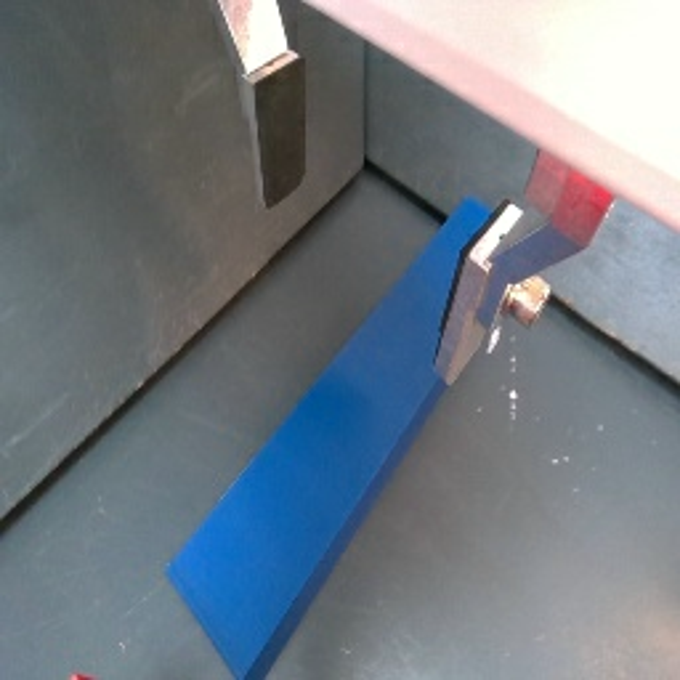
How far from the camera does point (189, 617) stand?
163 millimetres

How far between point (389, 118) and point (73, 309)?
0.203 meters

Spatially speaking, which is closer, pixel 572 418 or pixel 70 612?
pixel 70 612

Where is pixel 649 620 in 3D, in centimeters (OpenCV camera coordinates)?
(12.9, 8.5, 16.8)

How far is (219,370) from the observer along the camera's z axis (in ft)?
0.705

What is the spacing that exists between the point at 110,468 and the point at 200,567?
0.259 feet

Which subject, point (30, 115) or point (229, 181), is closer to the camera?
point (30, 115)

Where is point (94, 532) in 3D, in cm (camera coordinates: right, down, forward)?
(-10.1, 6.1, 17.6)

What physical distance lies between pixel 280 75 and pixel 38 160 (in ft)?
0.362

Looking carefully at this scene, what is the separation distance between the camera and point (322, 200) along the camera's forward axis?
0.264 metres

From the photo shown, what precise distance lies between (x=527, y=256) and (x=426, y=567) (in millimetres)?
112

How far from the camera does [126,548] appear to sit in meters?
0.173

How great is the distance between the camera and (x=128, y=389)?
196mm

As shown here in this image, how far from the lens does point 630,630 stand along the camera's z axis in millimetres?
166

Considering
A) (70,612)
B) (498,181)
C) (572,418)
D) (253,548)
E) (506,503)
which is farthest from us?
(498,181)

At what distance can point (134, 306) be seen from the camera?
0.642 ft

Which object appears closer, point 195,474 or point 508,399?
point 195,474

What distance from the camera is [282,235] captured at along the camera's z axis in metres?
0.246

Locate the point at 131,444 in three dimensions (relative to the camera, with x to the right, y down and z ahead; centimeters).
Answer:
(-9.4, 3.6, 19.5)

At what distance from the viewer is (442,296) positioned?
194 millimetres

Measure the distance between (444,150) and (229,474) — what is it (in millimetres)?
191

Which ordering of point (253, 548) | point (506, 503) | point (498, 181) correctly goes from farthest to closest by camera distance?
point (498, 181) → point (506, 503) → point (253, 548)

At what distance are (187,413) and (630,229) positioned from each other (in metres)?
0.243
